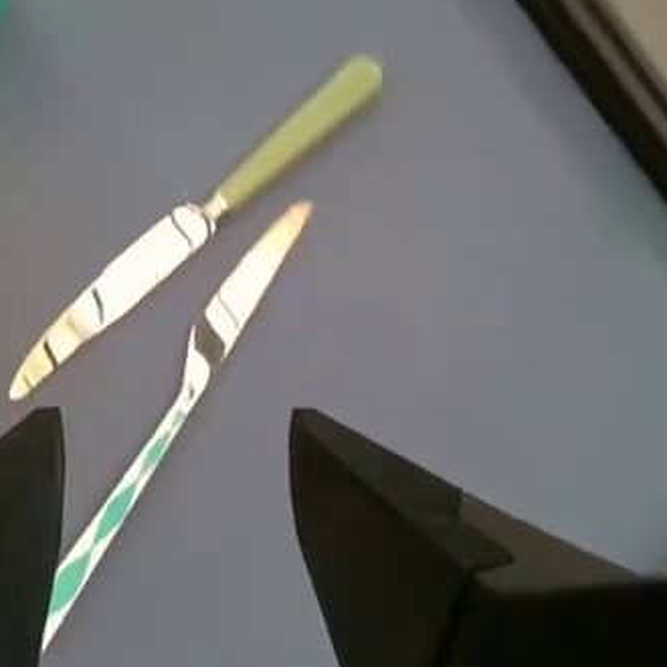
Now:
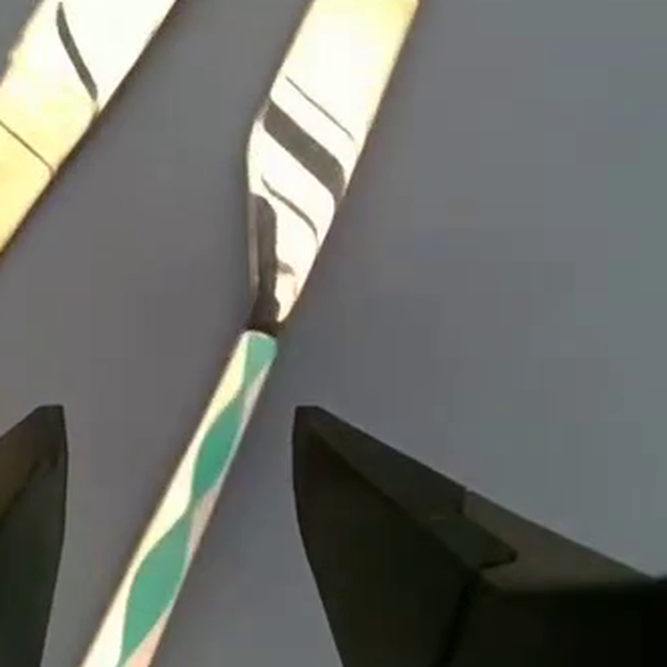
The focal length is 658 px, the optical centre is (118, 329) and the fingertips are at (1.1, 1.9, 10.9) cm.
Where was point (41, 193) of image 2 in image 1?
[76, 349]
